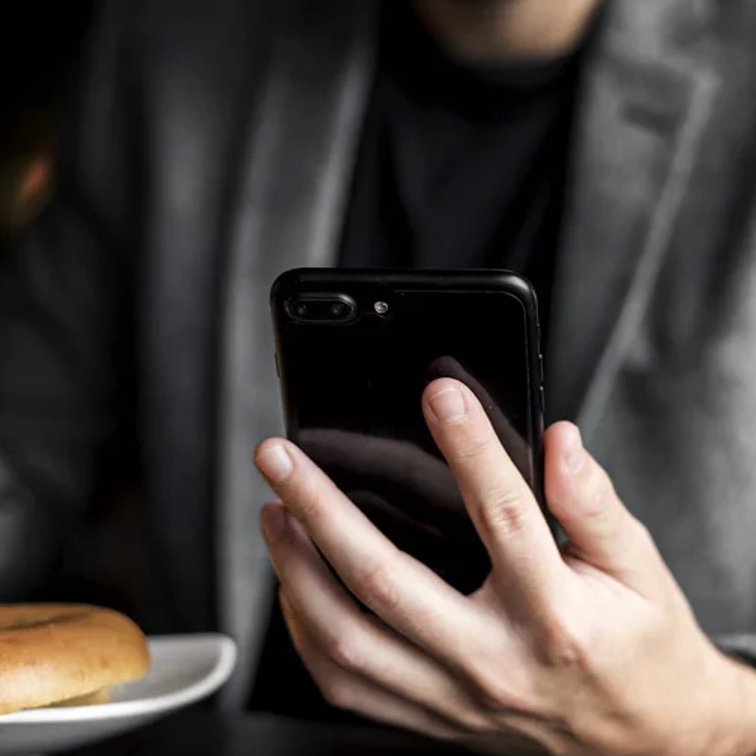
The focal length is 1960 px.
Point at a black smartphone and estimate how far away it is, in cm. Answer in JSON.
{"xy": [385, 384], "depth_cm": 57.4}
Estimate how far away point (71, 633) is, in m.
0.587
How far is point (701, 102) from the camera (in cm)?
78.0
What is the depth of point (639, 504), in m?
0.780
